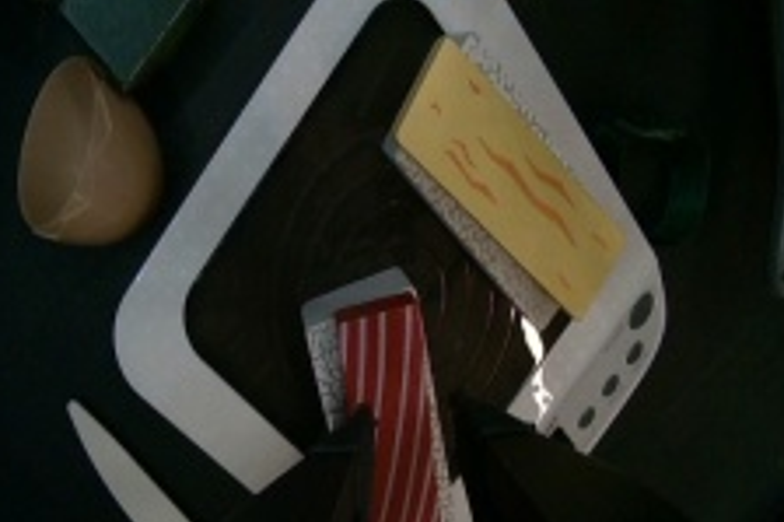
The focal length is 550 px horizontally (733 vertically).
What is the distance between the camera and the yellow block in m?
0.157 meters

